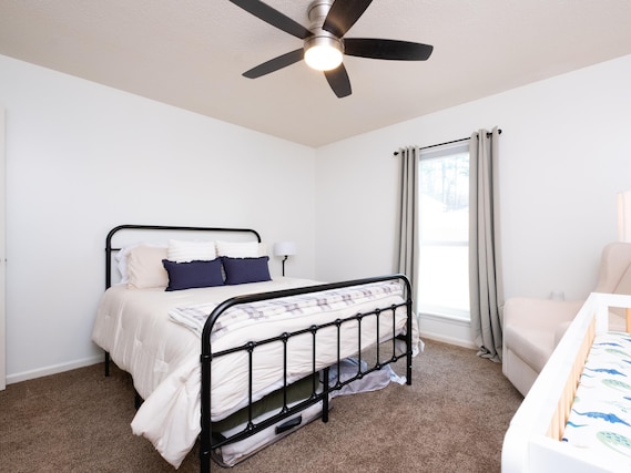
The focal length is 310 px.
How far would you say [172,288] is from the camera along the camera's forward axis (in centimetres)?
251

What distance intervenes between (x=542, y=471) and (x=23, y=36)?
3333 mm

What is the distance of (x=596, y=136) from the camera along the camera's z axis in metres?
2.36

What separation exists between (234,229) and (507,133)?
9.77 feet

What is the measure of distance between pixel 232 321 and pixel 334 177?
322 cm

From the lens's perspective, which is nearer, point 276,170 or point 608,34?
point 608,34

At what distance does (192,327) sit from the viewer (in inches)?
56.4

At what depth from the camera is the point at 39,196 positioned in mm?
2557

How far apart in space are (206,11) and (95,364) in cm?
290

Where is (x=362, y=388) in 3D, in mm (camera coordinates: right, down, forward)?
(332, 1072, 2176)

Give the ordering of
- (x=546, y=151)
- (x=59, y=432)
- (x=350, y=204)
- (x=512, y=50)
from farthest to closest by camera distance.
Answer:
1. (x=350, y=204)
2. (x=546, y=151)
3. (x=512, y=50)
4. (x=59, y=432)

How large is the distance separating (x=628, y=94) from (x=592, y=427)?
2865 mm

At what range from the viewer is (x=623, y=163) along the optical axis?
2.25m

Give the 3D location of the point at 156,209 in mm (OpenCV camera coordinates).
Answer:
(-1565, -264, 3136)

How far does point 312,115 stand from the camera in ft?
11.2

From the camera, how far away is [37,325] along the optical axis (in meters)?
2.56

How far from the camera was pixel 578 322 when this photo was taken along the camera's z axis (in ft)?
3.11

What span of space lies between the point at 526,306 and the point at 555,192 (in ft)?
3.52

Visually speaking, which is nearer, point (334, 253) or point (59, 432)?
point (59, 432)

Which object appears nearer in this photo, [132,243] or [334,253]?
[132,243]

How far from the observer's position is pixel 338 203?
167 inches

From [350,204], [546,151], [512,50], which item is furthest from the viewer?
[350,204]

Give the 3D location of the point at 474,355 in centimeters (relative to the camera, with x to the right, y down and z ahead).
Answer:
(147, 110, 282)
